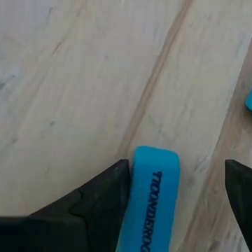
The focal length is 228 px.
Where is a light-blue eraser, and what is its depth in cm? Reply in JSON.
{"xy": [151, 199], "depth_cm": 9.9}
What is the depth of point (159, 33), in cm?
11.7
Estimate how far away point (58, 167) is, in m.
0.106
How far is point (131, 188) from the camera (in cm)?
9.9
